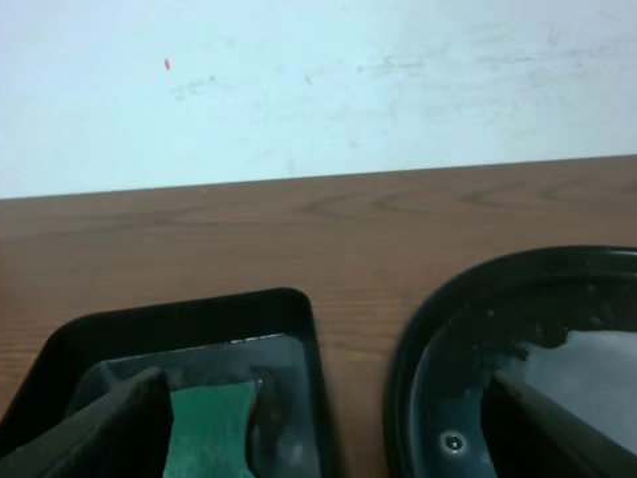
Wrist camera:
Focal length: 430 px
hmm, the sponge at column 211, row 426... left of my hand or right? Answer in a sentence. To grasp the sponge at column 211, row 426, the jaws have to slide left.
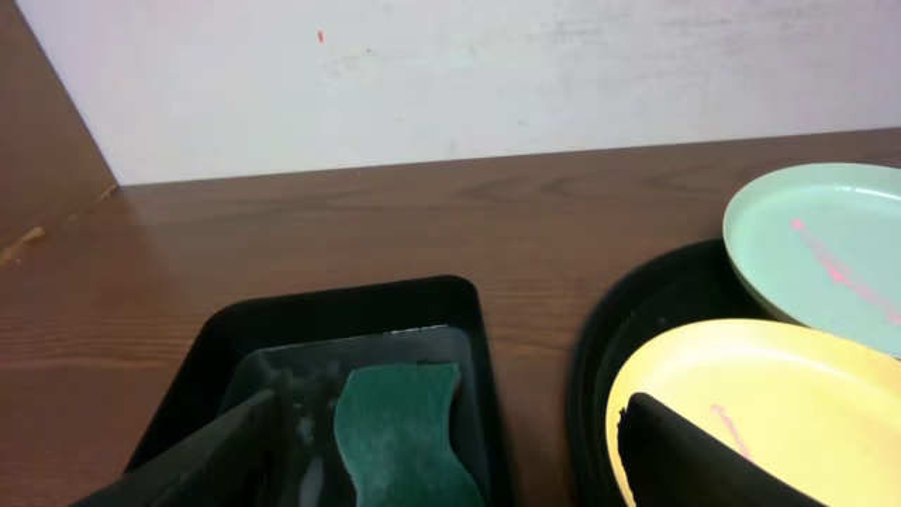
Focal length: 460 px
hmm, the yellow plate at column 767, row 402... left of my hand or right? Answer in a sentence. To grasp the yellow plate at column 767, row 402, the jaws have to slide right.
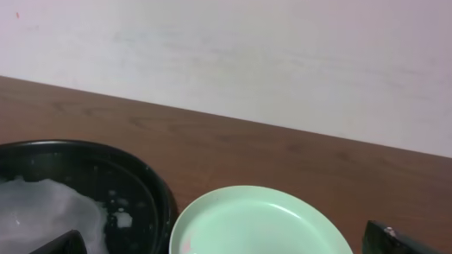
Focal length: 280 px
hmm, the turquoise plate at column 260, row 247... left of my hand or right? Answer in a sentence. To grasp the turquoise plate at column 260, row 247, the jaws have to slide right.
